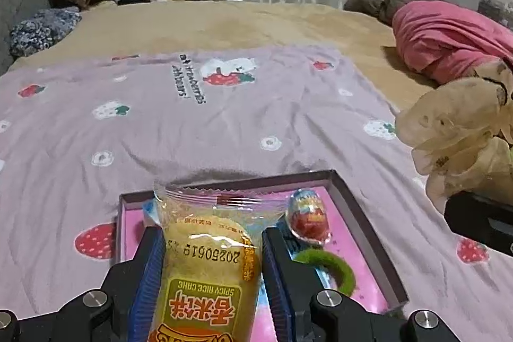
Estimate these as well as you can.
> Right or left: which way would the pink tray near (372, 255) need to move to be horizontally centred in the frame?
left
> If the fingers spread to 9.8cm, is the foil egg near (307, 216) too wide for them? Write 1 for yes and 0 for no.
0
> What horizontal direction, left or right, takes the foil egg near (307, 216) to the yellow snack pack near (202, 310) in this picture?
left
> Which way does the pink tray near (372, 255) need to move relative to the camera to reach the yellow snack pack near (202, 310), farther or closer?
closer
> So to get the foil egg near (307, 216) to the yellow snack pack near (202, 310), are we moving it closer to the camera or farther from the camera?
closer
